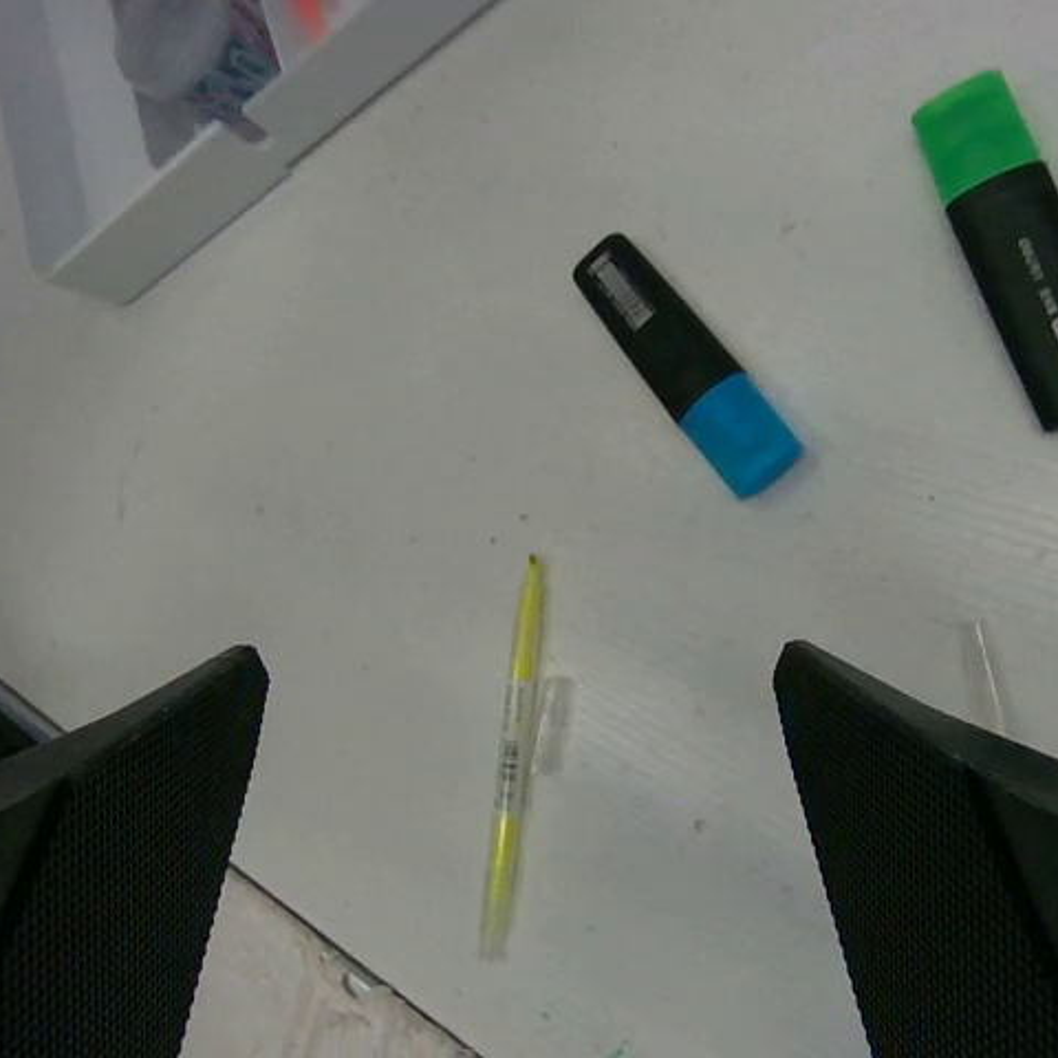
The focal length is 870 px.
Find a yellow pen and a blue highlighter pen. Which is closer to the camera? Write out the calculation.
Yellow pen: at (519, 721), depth ~ 31.1 cm
Blue highlighter pen: at (679, 358), depth ~ 28.2 cm
Compare the depths: 28.2 < 31.1
Closer: blue highlighter pen
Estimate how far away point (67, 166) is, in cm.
46.5
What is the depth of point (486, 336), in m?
0.337
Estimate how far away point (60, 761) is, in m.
0.095
